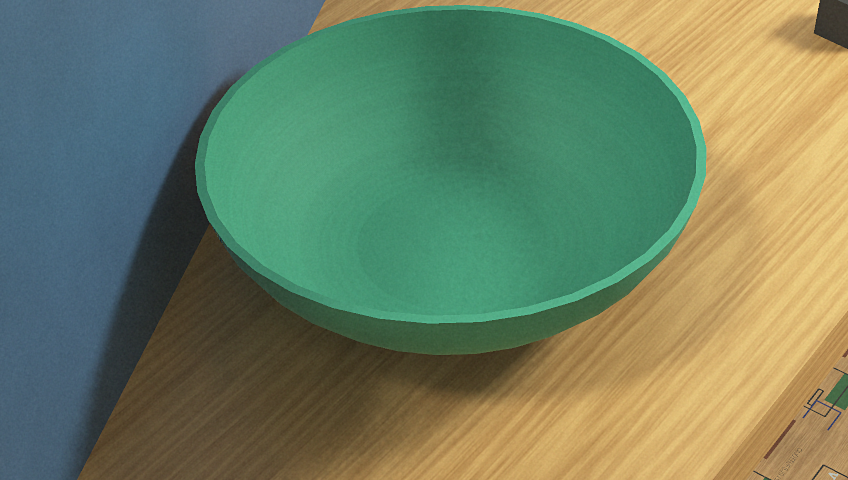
the bowl at [451, 176]/the point at [315, 23] farther from lens	The point at [315, 23]
the point at [710, 59] z-depth	21.1 in
the point at [710, 59]–the bowl at [451, 176] distance	5.0 in
true distance the point at [315, 23] to the point at [729, 0]	6.7 in
distance camera to the point at [125, 220]	15.8 in
the point at [309, 23] depth (from camera)	22.0 in
the point at [765, 259] camera distance	17.7 in
